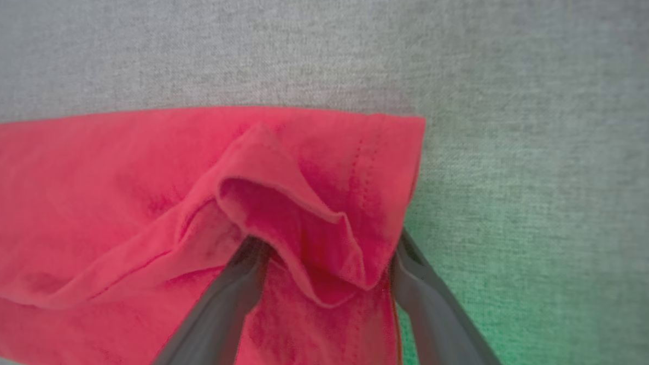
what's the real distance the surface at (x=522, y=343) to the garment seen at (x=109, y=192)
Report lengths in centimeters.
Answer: 15.8 cm.
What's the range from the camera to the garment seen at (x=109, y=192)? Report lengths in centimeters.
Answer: 10.7 cm.
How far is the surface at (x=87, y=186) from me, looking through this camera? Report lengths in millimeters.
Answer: 111 mm.
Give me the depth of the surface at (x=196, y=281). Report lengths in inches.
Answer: 4.0 in.
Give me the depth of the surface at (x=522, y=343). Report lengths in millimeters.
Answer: 82 mm.
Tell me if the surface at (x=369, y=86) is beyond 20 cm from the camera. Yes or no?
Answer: No.
